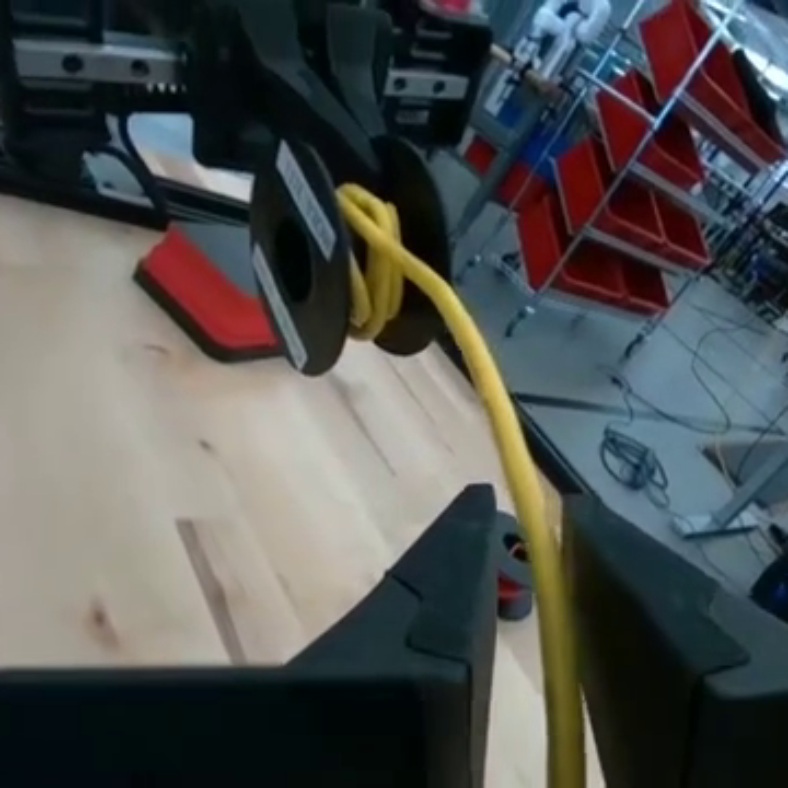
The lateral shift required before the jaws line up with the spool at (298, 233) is six centimetres to the left.
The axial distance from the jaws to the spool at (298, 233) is eleven centimetres.
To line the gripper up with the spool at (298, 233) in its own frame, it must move three centimetres up.
